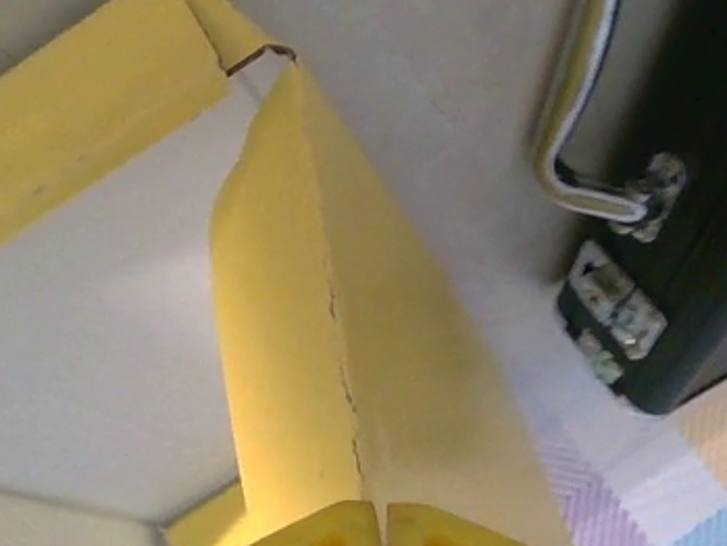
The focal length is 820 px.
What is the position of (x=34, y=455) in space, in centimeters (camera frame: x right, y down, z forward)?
(-9.4, 5.2, 23.7)

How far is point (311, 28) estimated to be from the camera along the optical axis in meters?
0.17

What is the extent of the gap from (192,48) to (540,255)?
21.0 centimetres

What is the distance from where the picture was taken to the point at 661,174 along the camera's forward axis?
240 mm

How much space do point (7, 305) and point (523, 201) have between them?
0.16 metres

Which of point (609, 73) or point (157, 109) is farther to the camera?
point (609, 73)

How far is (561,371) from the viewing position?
43.4 centimetres

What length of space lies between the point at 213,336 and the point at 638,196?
0.430ft

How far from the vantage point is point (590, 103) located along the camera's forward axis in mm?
239

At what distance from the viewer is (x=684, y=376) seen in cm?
28.1

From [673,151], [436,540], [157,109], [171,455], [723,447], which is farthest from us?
[723,447]

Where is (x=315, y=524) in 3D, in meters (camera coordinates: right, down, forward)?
(-0.005, 0.025, 0.084)

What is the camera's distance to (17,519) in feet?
0.82

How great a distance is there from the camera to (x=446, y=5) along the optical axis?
18.1cm

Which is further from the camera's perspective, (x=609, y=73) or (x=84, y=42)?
(x=609, y=73)

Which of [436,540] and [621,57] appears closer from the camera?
[436,540]

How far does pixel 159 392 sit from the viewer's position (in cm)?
24.5

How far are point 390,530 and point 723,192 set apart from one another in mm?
179

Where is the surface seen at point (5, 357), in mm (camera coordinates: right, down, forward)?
(-86, 20, 198)

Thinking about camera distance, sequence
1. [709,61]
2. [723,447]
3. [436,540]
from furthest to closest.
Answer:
1. [723,447]
2. [709,61]
3. [436,540]

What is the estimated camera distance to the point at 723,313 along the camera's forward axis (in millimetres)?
251

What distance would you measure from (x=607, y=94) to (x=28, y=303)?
0.17m

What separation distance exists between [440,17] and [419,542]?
13.3cm
